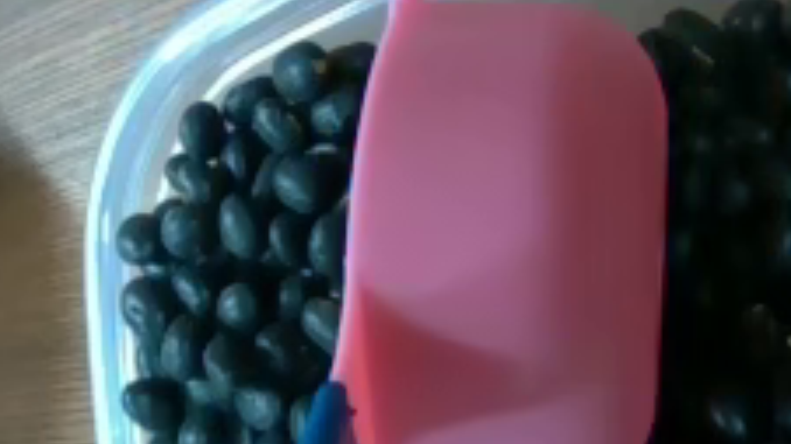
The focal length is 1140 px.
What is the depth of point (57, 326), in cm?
32.5
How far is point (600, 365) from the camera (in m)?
0.136
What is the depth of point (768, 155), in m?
0.159
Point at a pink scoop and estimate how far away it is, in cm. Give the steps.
Location: (509, 180)
Edges: (353, 245), (663, 275)
Span in the image = √((663 - 353)² + (275 - 245)²) = 311 px
Physical span ≈ 3.9 cm
Distance from the camera = focal length · physical span / span in the image = 1140 · 3.9 / 311 = 14.3 cm
